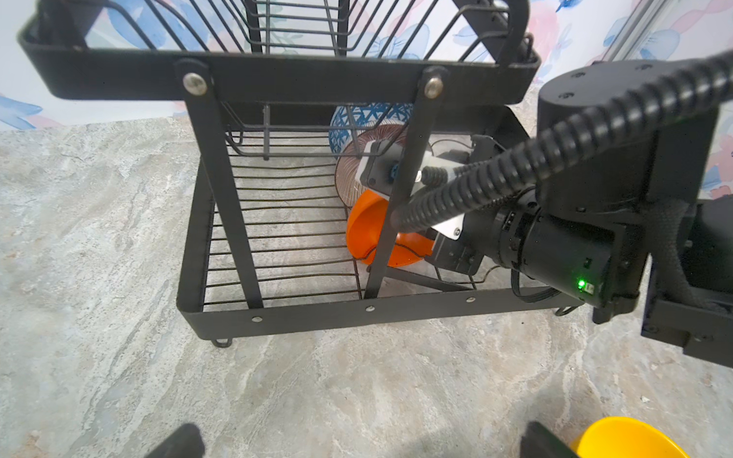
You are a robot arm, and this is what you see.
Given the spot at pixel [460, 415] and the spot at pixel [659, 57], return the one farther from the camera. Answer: spot at pixel [659, 57]
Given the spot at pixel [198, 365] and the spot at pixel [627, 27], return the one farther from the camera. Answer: spot at pixel [627, 27]
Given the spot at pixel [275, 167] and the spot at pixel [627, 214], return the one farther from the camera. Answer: spot at pixel [275, 167]
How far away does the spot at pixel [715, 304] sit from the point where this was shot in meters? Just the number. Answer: 0.153
